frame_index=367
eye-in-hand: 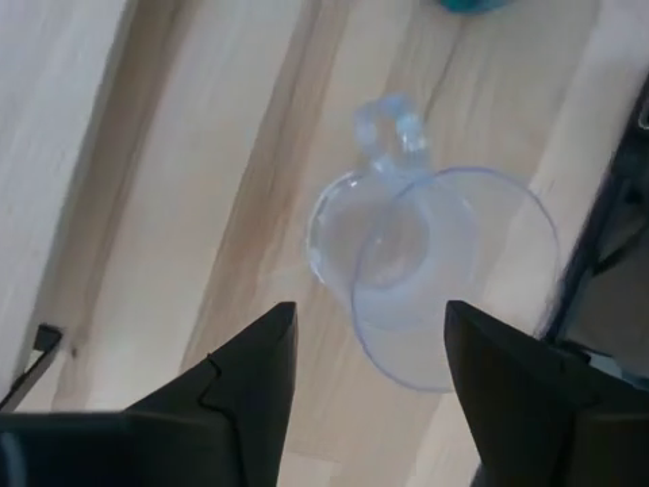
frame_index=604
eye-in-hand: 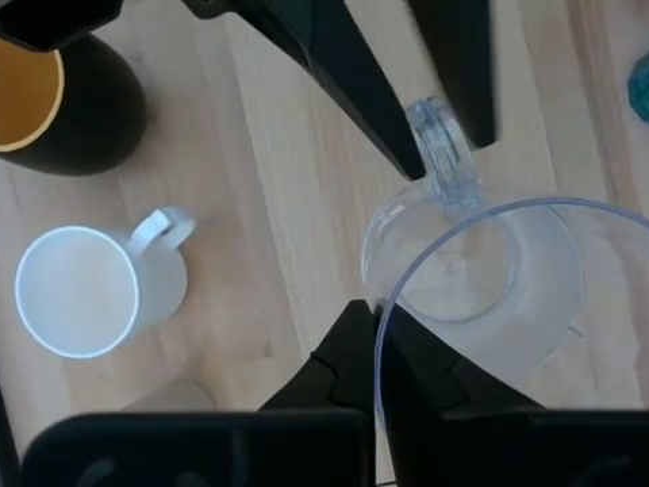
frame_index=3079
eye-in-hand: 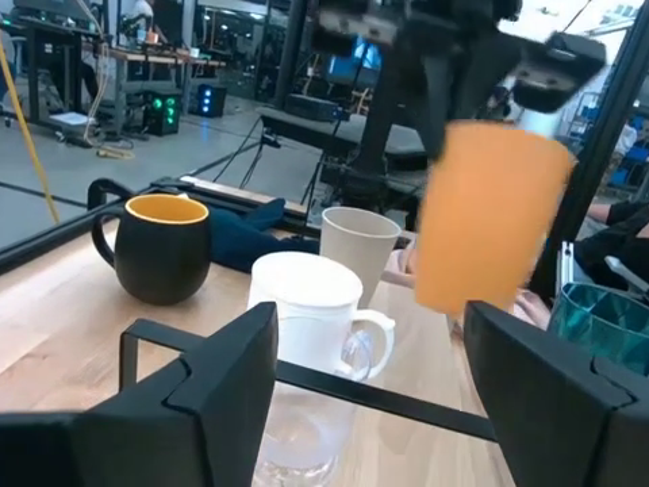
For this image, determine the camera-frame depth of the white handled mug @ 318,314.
~30.9 centimetres
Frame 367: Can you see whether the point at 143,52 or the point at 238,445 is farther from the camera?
the point at 143,52
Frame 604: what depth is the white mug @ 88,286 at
~29.0 centimetres
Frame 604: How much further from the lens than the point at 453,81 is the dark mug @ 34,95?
~18.7 centimetres
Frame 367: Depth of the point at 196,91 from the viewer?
~18.8 centimetres
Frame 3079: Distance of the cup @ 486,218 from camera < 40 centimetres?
yes
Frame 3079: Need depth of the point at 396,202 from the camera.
~103.3 centimetres
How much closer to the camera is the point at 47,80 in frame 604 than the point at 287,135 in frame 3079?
100.6 centimetres
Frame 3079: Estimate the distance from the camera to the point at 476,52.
~26.4 centimetres
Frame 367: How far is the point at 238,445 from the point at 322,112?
~16.8 centimetres
